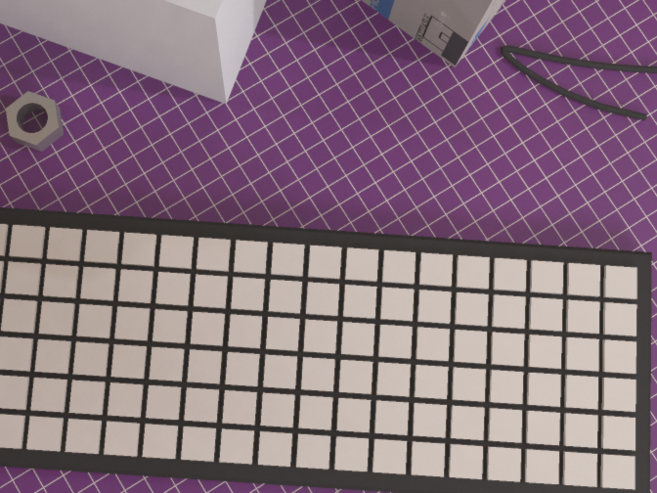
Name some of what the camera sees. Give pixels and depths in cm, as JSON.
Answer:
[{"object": "keyboard", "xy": [294, 356], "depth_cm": 49.9}, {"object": "nut", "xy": [26, 108], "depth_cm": 51.7}]

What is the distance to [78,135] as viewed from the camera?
524 millimetres

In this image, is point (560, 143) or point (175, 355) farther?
point (560, 143)

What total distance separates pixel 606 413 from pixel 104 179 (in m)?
0.286

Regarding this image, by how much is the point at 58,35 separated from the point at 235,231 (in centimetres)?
14.0

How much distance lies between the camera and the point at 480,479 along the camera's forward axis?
0.496m

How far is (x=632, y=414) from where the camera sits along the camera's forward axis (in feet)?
1.659

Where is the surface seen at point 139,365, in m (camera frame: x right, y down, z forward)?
(-0.094, 0.059, 0.491)

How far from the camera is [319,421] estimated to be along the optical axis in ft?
1.615

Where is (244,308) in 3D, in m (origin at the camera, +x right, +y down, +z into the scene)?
(-0.042, 0.031, 0.499)

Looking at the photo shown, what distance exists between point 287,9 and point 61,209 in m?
0.164

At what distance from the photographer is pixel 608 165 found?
21.26 inches

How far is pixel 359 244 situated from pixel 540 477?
14.7cm

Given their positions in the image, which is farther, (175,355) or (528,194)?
(528,194)

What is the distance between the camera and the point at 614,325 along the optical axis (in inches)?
20.05

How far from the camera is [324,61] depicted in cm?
53.9

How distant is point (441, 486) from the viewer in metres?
0.494
